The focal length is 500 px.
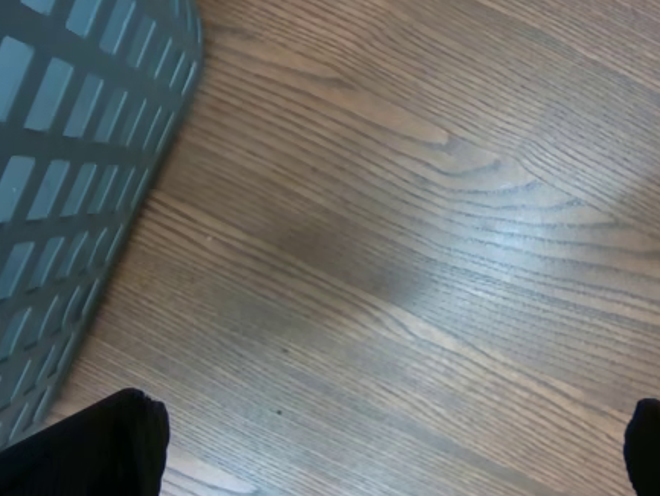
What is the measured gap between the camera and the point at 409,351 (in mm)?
344

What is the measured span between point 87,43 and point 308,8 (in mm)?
179

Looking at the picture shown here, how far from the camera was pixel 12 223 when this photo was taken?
20.4 centimetres

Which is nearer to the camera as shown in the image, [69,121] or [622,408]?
[69,121]

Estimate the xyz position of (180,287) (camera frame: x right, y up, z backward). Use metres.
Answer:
(-0.102, -0.027, -0.358)

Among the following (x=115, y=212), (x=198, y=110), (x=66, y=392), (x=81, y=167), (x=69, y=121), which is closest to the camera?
(x=69, y=121)

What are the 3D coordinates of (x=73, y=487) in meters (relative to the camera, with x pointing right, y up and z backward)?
(-0.038, -0.036, -0.080)

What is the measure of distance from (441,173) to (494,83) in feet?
0.232

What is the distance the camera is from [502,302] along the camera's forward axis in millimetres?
334

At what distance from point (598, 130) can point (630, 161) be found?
3.1cm

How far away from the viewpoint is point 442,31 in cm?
32.5

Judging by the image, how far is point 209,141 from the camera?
34.8 centimetres

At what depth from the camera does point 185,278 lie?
1.170ft

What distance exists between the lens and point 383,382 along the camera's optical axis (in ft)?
1.140

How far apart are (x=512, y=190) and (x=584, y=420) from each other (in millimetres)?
173

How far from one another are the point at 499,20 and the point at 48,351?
1.136ft

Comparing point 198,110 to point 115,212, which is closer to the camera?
point 115,212

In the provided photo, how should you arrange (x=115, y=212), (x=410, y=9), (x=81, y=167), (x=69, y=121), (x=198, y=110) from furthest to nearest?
(x=198, y=110)
(x=410, y=9)
(x=115, y=212)
(x=81, y=167)
(x=69, y=121)

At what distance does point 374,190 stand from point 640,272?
0.196 m

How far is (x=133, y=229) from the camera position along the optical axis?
1.177ft

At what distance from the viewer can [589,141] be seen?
320 millimetres

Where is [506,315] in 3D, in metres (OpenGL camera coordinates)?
(0.124, -0.047, -0.335)

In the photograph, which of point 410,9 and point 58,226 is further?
point 410,9
